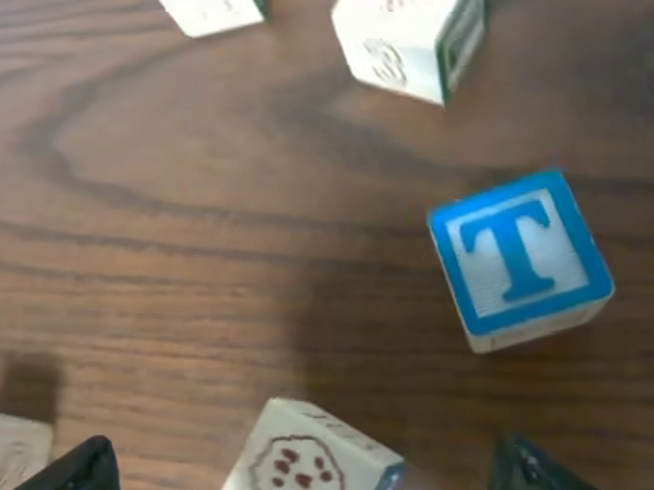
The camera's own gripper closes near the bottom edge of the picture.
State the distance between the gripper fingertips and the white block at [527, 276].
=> about 0.063 m
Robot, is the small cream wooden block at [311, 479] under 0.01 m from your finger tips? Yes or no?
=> no
